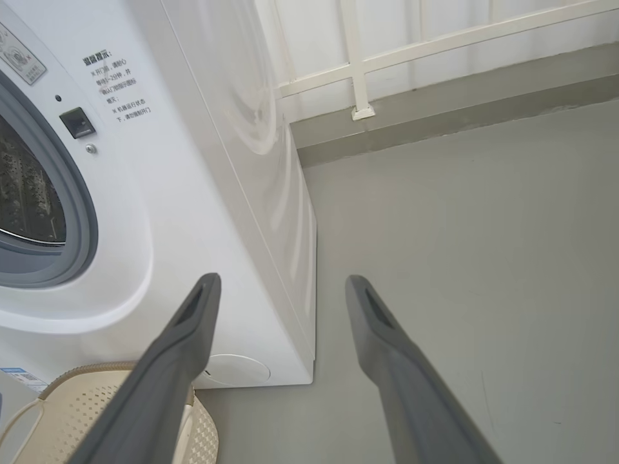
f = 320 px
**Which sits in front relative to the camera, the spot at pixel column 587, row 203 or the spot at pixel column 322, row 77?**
The spot at pixel column 587, row 203.

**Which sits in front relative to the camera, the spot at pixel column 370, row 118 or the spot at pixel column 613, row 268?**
The spot at pixel column 613, row 268.

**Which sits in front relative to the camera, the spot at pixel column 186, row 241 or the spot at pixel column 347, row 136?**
The spot at pixel column 186, row 241.

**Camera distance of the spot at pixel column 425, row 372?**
Approx. 2.7 inches.

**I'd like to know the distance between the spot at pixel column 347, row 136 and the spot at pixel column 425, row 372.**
Approx. 35.7 inches.

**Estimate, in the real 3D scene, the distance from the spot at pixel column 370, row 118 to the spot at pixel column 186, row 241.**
Approx. 32.6 inches.

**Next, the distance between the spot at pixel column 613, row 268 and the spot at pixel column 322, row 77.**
Approx. 30.1 inches.

